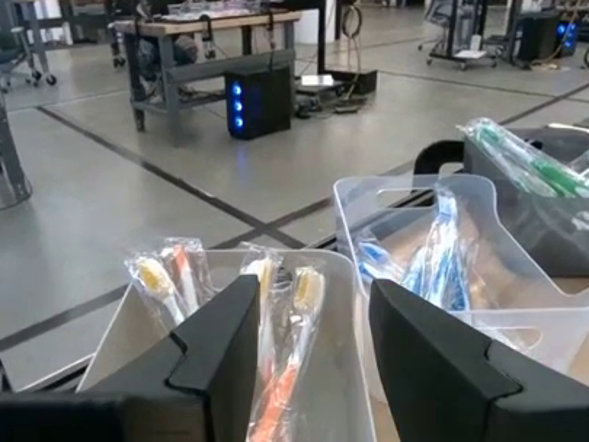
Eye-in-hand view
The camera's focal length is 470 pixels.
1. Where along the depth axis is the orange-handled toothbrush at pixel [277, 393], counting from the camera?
0.8ft.
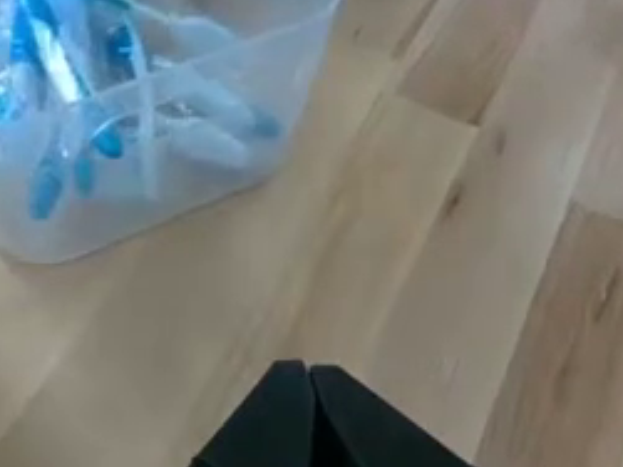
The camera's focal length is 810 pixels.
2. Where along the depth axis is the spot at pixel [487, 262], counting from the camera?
1.0ft.
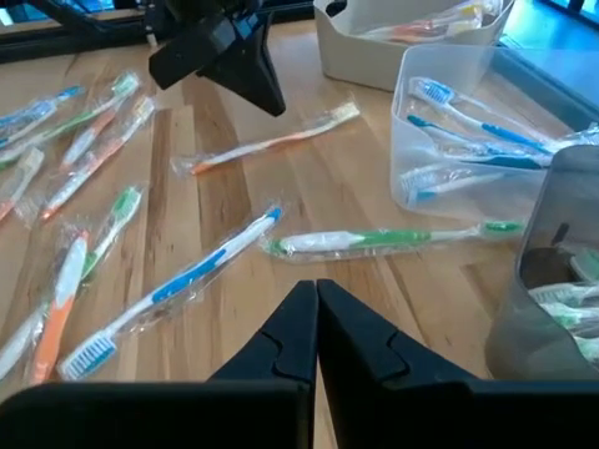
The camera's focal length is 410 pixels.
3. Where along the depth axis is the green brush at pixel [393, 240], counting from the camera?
1.0ft.
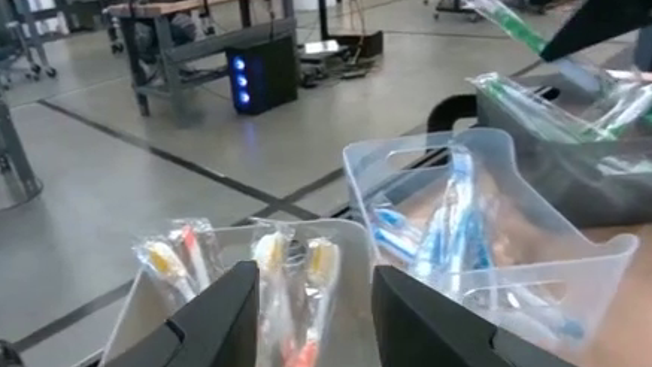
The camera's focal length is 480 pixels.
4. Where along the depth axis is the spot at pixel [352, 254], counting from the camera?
1.0ft.
